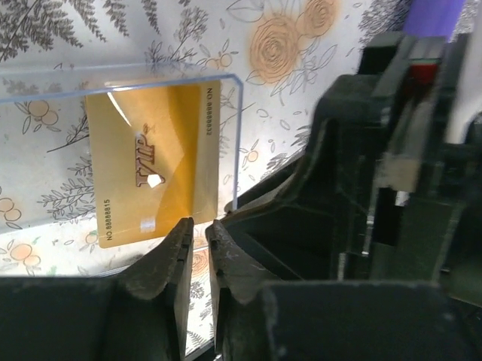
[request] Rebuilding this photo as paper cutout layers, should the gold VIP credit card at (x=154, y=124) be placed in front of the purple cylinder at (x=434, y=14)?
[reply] yes
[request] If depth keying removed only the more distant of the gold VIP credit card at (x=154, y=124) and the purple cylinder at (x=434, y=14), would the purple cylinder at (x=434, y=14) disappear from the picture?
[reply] yes
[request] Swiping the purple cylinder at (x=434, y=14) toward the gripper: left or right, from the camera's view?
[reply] left
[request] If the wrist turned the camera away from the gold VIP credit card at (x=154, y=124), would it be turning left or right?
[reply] right
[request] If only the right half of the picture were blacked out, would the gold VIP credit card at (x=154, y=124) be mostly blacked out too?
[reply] no
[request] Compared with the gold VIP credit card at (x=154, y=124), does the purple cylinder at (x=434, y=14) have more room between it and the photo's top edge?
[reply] no
